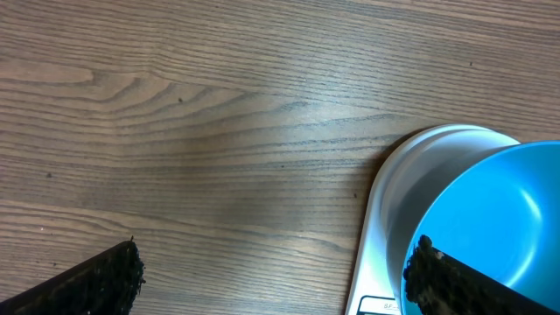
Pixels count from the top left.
1. Turned upside down by a half turn, would the image show the scale seen at x=448, y=143 in its left half?
Yes
2. Turning the picture 90 degrees anticlockwise into portrait, which half would hold the blue bowl seen at x=491, y=221, the bottom or top?
Top
